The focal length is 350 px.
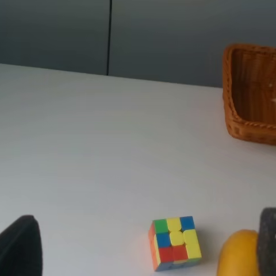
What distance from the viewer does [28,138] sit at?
1.868 ft

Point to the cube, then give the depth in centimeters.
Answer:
(175, 242), 45.8 centimeters

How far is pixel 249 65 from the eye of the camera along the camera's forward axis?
677mm

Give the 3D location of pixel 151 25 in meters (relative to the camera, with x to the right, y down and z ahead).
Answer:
(0.029, -0.231, 0.722)

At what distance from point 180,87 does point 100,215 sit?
298 millimetres

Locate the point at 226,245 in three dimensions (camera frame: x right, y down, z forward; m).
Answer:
(0.120, 0.145, 0.479)

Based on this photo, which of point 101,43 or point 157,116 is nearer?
point 157,116

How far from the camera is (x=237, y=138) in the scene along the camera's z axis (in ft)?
2.05

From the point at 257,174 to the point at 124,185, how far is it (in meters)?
0.23

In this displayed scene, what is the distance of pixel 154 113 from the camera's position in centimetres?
63.1

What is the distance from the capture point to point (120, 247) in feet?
1.63

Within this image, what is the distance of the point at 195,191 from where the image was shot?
56.0cm

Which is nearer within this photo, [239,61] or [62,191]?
[62,191]

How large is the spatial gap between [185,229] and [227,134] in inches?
8.94

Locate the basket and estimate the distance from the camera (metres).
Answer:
(269,95), 0.694 metres

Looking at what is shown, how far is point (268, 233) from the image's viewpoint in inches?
4.04

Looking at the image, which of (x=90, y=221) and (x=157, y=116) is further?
(x=157, y=116)

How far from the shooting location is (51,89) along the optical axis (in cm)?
63.0

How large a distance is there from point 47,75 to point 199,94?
0.948ft
